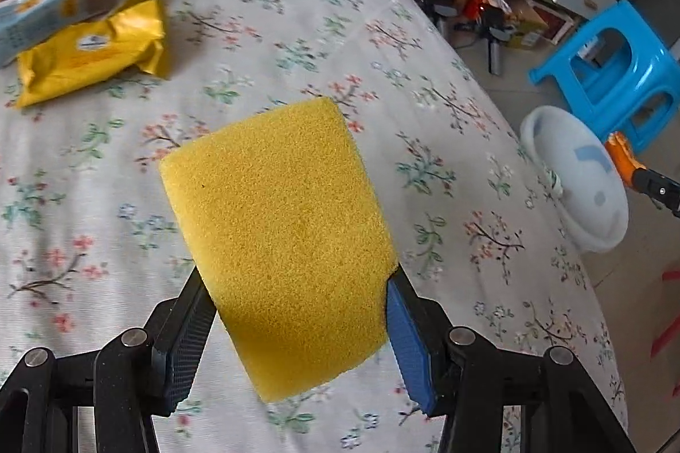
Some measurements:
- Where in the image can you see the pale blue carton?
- (42, 16)
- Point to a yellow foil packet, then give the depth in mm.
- (94, 53), 210 millimetres
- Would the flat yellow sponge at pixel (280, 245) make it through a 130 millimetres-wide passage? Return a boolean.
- True
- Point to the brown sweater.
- I can't spot any brown sweater.
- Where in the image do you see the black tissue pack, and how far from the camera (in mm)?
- I don't see the black tissue pack anywhere in the frame.
